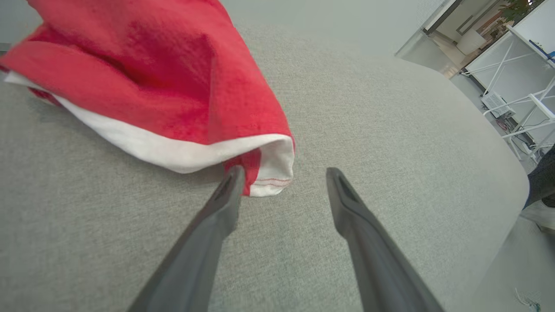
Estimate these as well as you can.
Q: the camera and the spot at (393, 228) less than 50 centimeters apart?
[a] Yes
[b] No
A: [a]
Q: ok so the spot at (142, 99) and the spot at (303, 137), which one is further away from the camera in this shot
[a] the spot at (142, 99)
[b] the spot at (303, 137)
A: [b]
Q: Tell me the distance between the spot at (393, 228) and the spot at (443, 40).
[a] 284.1 centimeters
[b] 109.6 centimeters
[c] 176.5 centimeters
[d] 457.4 centimeters
A: [d]
Q: camera to the spot at (324, 248) distance pls
[a] 16.9 centimeters
[b] 34.7 centimeters
A: [a]
Q: What's the distance from my viewpoint to the spot at (55, 222)?
[a] 7.9 centimeters
[b] 12.2 centimeters
[c] 5.1 centimeters
[d] 3.3 centimeters
A: [b]
Q: How far from the camera would you say the spot at (416, 155) is?
[a] 141.5 centimeters
[b] 29.5 centimeters
[c] 64.7 centimeters
[d] 309.7 centimeters
A: [b]
